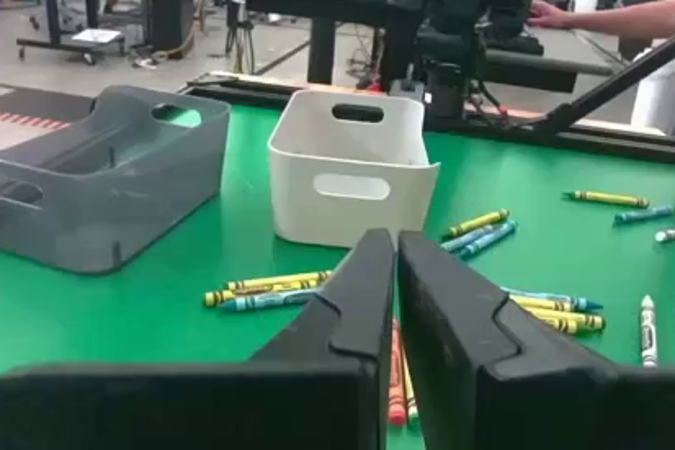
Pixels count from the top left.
In the end effector's frame, where vertically is the yellow-brown crayon seen at 236,285 compared with the gripper's line of pointing in centimeters?
Answer:
Down by 15.2 centimeters.
Going 30 centimeters along the direction the fingers point: short of the yellow-brown crayon seen at 236,285 still? (Y/N)
Answer:
N.
how far till the fingertips are even with the white bin seen at 352,172
I need it in centimeters.
Answer:
27.7 centimeters.
